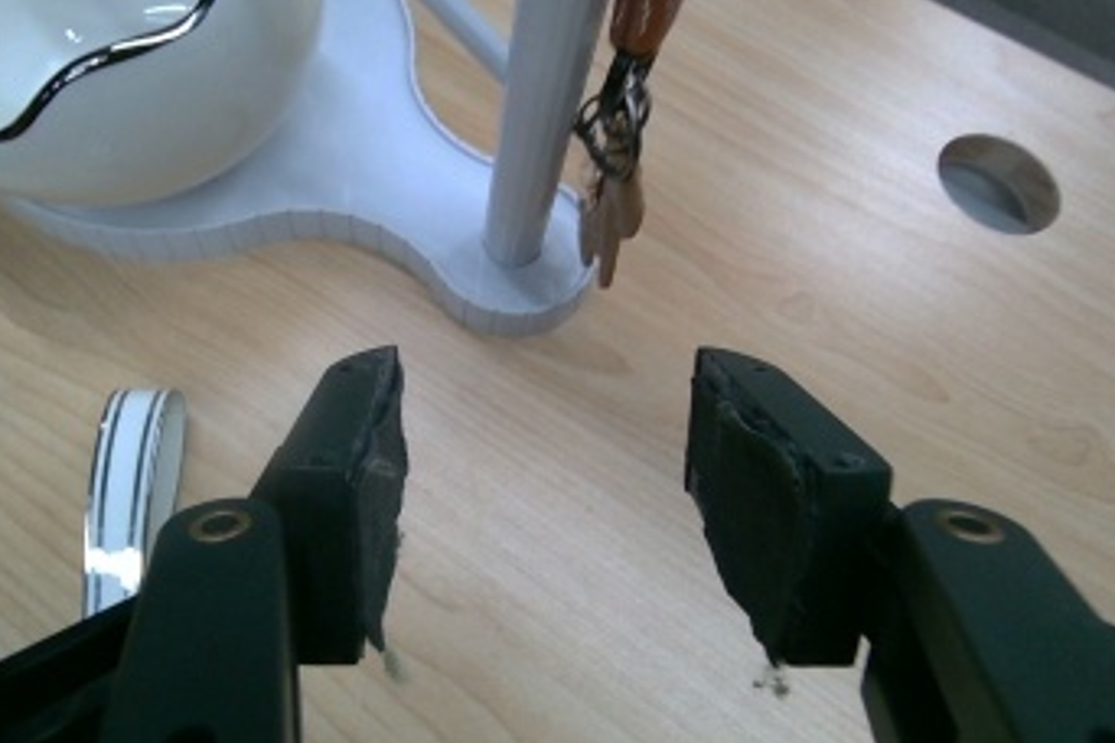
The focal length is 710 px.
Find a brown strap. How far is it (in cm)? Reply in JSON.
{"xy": [634, 30], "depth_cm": 14.0}
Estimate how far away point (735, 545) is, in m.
0.090
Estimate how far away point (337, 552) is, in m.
0.076
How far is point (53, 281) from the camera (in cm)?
22.9
